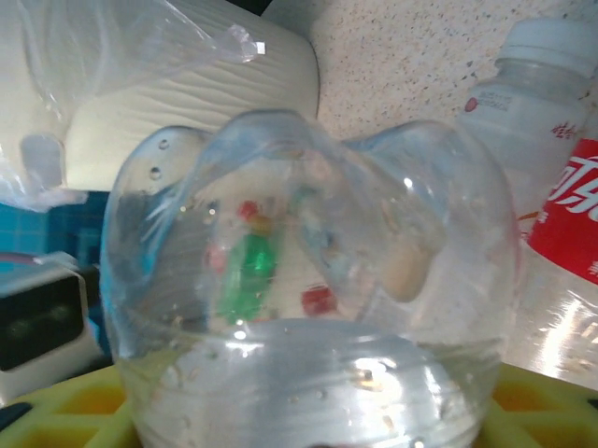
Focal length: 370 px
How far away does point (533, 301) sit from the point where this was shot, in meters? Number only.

0.150

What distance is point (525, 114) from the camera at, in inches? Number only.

6.1

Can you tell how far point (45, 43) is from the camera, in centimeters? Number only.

27.1

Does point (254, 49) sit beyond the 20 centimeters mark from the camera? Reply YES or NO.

YES.

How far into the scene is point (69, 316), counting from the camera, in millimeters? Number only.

190

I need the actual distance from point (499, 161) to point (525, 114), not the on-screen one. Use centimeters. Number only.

2.2

